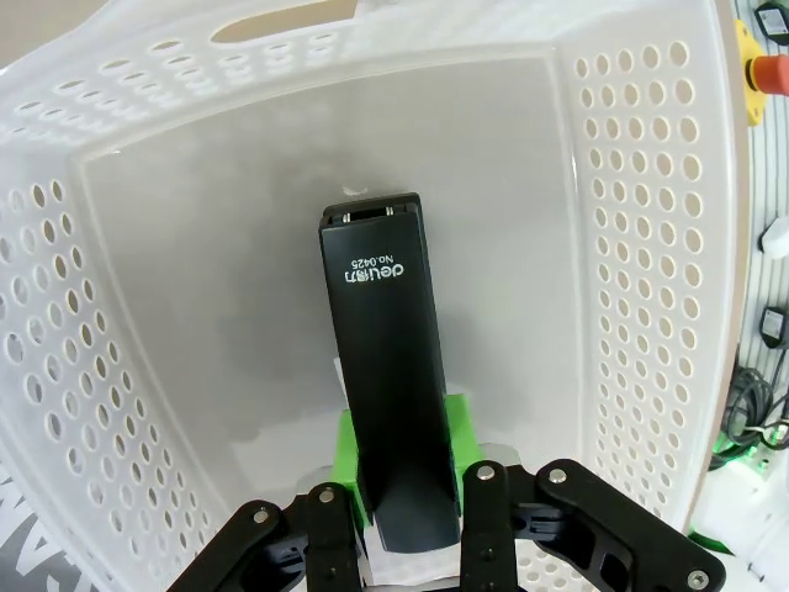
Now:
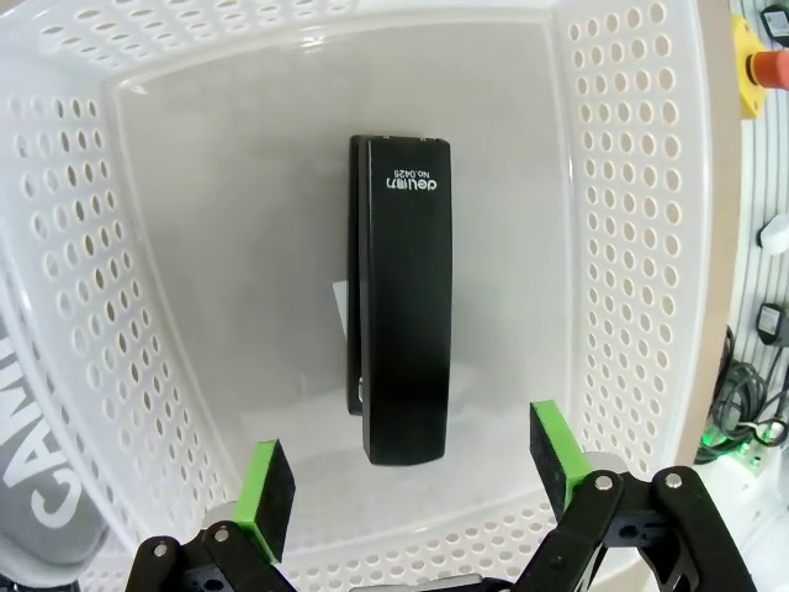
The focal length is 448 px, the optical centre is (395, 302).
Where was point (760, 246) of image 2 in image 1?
[761, 250]
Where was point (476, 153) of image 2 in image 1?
[478, 209]
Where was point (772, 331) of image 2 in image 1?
[776, 334]
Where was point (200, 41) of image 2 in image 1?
[167, 106]
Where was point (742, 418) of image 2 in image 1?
[749, 423]
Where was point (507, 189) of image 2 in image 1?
[512, 244]
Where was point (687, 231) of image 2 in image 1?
[706, 292]
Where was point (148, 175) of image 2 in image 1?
[126, 256]
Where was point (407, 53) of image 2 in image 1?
[399, 103]
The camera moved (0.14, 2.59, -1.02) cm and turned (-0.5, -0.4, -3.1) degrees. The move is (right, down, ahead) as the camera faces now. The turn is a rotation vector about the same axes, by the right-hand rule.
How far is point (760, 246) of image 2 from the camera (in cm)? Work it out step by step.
Match in image 1: (761, 250)
Lens distortion: too large to triangulate
Depth: about 40.7 cm
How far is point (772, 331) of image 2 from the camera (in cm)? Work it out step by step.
Match in image 1: (776, 334)
Lens distortion: too large to triangulate
Depth: about 42.1 cm
